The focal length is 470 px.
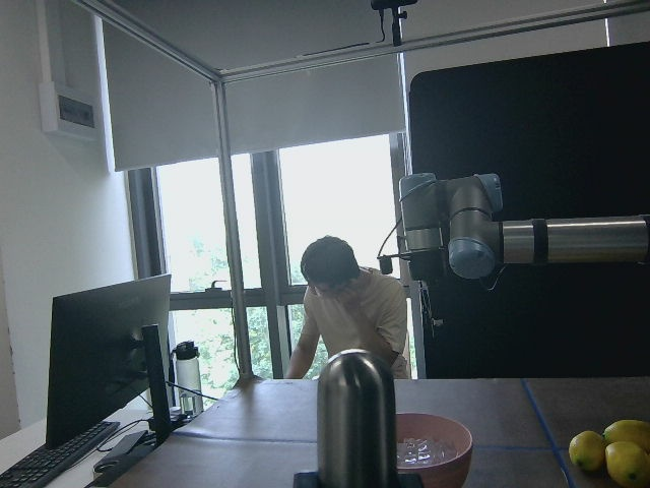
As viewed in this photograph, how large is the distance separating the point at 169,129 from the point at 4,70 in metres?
0.814

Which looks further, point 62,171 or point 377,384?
point 62,171

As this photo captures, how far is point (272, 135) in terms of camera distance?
8.486 feet

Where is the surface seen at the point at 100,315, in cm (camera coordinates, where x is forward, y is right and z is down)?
(110.4, -52.7, 16.1)

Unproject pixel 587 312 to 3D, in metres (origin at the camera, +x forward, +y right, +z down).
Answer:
(2.015, 1.120, 0.282)

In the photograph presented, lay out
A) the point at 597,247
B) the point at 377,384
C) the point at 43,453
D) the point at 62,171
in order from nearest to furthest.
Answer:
1. the point at 377,384
2. the point at 597,247
3. the point at 43,453
4. the point at 62,171

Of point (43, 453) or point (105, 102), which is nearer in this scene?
point (43, 453)

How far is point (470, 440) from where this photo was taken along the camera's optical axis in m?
0.718

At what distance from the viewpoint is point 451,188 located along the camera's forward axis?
906 mm

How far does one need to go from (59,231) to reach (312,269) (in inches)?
55.19

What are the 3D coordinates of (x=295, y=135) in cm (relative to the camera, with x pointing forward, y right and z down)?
(255.9, -16.5, -60.1)

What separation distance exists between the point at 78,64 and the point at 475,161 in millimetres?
2154

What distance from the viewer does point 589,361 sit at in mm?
2016

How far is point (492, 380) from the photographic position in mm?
1240

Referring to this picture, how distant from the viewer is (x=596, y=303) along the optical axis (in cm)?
200.6

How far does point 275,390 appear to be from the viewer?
1.325 m

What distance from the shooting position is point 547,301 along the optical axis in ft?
6.725

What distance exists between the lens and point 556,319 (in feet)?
6.707

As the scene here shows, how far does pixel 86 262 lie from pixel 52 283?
0.266 meters

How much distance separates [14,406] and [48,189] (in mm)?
1004

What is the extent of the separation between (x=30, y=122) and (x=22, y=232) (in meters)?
0.537

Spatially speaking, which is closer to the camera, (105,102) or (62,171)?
(62,171)

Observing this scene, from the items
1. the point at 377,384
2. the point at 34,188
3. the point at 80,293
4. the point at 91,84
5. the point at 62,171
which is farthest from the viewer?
the point at 91,84
